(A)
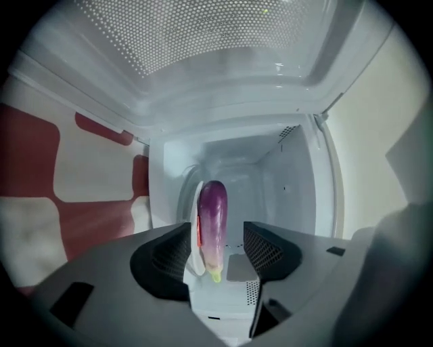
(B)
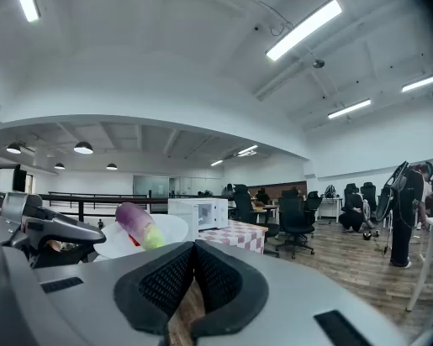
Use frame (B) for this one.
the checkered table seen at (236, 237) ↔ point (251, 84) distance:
3.377 m
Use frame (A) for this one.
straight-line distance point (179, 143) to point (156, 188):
0.070 m
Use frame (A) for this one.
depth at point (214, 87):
0.067 m
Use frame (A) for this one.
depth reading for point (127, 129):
0.090 m
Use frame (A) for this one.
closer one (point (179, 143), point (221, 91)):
point (221, 91)
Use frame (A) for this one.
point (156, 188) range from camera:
0.122 m
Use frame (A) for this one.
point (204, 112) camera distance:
0.090 m
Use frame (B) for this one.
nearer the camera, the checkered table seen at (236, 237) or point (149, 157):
the checkered table seen at (236, 237)
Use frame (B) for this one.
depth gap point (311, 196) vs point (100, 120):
1.276 m
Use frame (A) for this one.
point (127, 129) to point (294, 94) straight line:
0.175 m
